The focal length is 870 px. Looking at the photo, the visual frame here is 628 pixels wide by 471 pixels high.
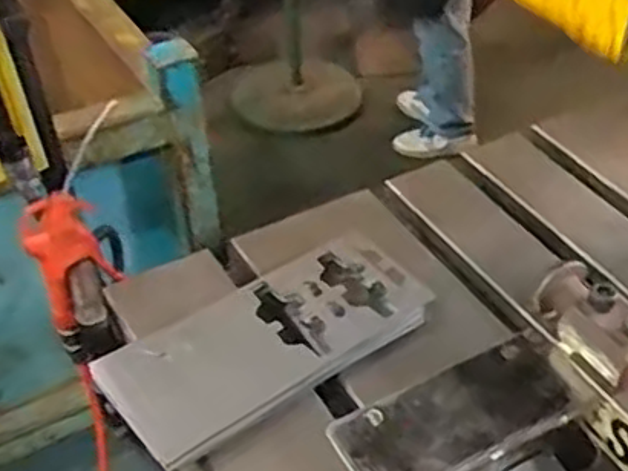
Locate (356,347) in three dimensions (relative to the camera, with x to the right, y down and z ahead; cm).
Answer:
(3.6, 9.6, 73.6)

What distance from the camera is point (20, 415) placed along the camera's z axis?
1.236 m

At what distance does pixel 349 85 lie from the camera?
116.29 inches

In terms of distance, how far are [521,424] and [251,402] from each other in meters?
0.244

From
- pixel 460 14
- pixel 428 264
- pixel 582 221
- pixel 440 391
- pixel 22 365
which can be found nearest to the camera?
pixel 440 391

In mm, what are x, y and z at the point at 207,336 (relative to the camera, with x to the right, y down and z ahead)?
(-91, 87, 754)

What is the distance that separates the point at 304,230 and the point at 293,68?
6.753 feet

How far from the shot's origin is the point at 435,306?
2.521ft

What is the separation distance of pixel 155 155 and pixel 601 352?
0.673m

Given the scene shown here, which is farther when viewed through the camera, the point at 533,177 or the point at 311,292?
the point at 533,177

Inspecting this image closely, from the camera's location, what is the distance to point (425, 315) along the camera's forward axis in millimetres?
766

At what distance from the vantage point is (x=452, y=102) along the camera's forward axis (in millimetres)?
2640

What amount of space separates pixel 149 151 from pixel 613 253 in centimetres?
55.3

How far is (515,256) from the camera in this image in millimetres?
871

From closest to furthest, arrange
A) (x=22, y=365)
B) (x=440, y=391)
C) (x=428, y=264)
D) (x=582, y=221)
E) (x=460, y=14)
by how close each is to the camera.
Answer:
1. (x=440, y=391)
2. (x=428, y=264)
3. (x=582, y=221)
4. (x=22, y=365)
5. (x=460, y=14)

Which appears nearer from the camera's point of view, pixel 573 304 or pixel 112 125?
pixel 573 304

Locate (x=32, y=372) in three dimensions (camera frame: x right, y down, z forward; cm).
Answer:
(-38.1, 18.7, 121.2)

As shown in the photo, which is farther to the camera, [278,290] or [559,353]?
[278,290]

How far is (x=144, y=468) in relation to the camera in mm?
1421

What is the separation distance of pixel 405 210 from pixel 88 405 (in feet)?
2.001

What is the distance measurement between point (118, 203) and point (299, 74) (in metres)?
1.858

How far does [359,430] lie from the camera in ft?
1.732

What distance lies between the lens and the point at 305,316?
0.761 metres
